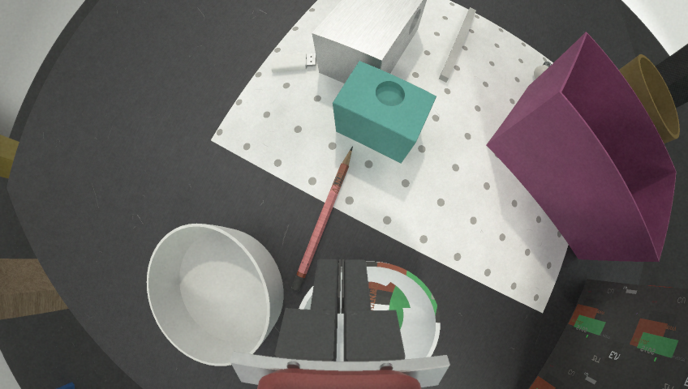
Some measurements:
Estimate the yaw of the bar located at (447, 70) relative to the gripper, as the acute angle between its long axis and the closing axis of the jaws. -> 63 deg
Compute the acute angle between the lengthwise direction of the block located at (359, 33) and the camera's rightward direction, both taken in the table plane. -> 61 deg
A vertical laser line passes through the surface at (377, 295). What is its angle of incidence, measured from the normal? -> 1 deg
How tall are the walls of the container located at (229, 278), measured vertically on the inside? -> 42 millimeters
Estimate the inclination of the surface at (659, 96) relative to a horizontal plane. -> 90 deg
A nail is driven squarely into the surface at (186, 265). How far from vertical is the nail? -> 1 deg
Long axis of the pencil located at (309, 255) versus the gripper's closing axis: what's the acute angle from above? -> 70 deg
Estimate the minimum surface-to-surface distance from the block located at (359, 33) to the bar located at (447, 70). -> 42 millimeters
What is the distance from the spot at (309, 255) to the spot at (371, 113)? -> 114 millimeters
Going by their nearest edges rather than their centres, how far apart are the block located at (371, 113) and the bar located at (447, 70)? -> 57 millimeters
